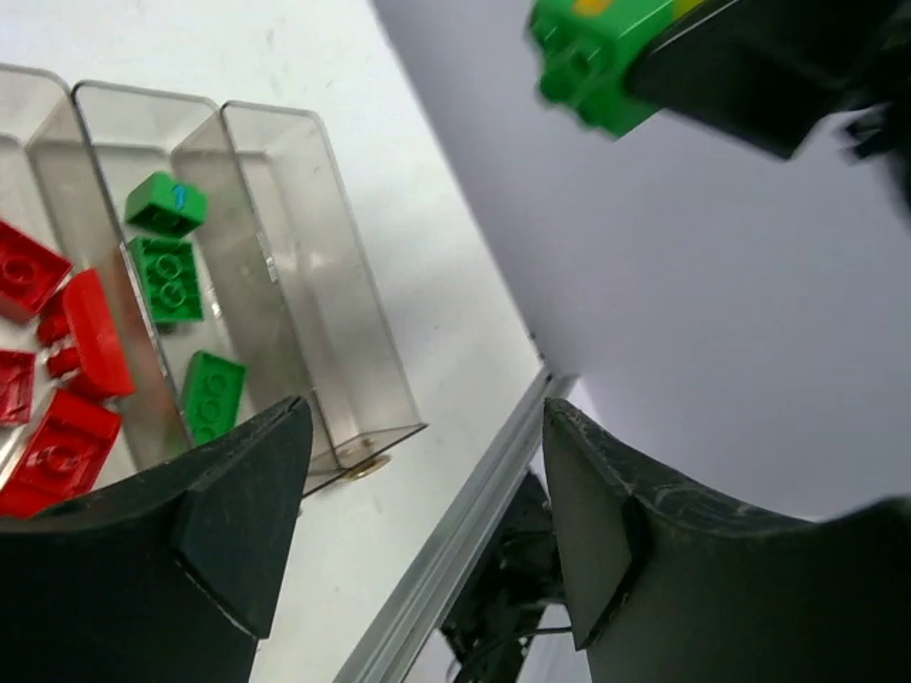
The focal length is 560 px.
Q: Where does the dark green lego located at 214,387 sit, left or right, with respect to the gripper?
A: left
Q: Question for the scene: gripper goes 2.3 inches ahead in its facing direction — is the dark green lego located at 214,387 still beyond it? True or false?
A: true
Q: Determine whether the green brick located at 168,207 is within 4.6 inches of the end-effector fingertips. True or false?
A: false
